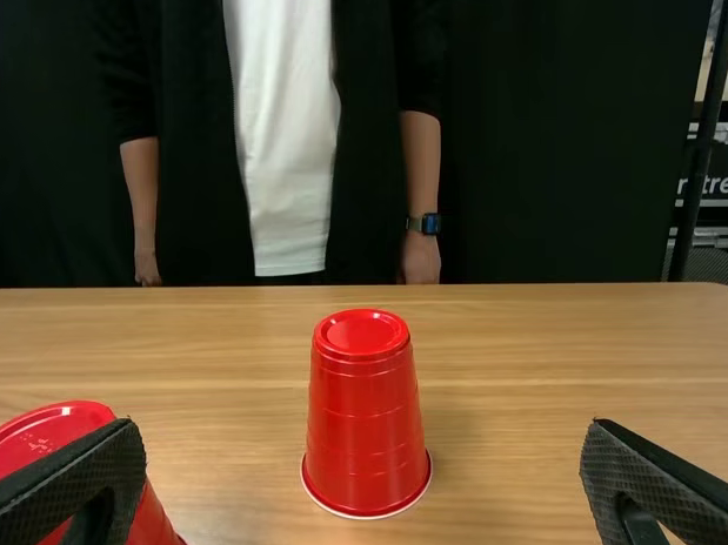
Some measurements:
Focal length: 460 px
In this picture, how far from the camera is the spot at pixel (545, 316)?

544 millimetres.

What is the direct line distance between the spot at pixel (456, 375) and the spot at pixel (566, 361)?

114 millimetres.

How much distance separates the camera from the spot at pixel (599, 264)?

707 millimetres.

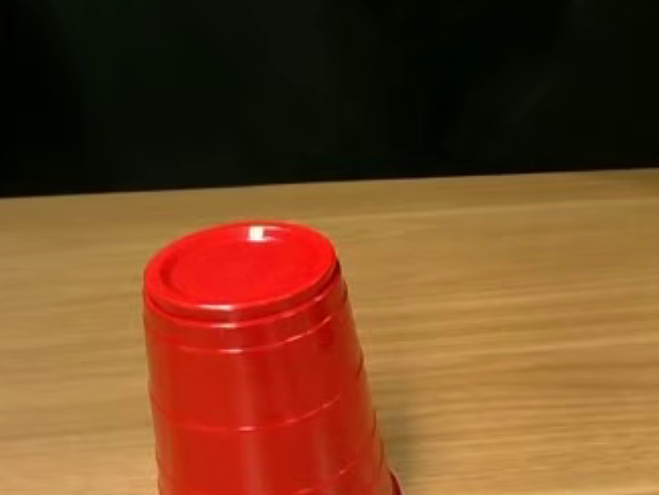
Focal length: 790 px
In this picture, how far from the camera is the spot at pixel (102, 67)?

647 millimetres.

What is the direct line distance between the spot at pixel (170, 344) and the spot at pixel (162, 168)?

452 millimetres.

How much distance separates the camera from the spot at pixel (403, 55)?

626 millimetres.

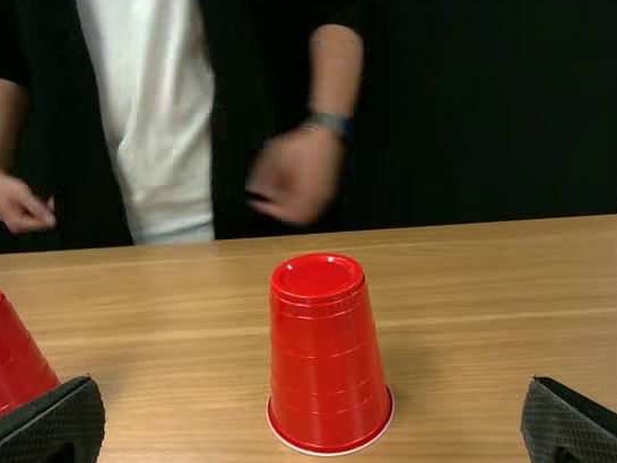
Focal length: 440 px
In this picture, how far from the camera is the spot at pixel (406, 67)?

624 millimetres.

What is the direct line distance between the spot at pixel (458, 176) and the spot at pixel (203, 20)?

420 millimetres.

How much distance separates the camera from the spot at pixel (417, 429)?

303 millimetres.

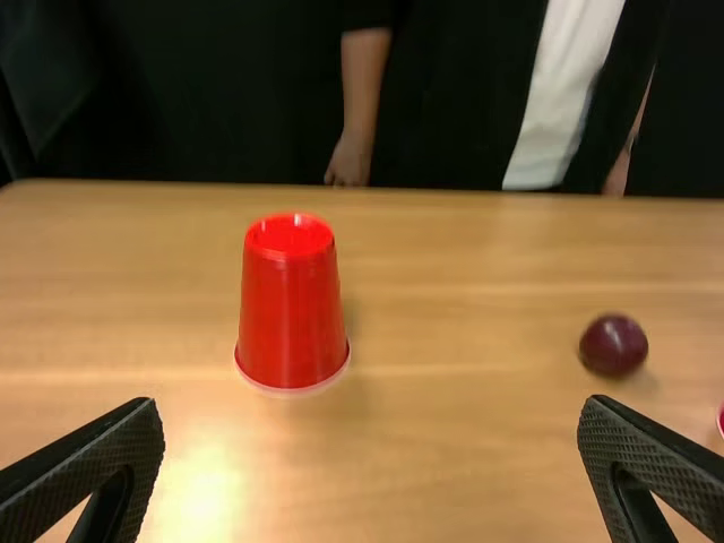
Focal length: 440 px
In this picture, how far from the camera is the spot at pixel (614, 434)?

71 millimetres.

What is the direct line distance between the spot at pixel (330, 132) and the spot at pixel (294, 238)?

403 millimetres.

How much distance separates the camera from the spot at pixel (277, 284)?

295 millimetres.

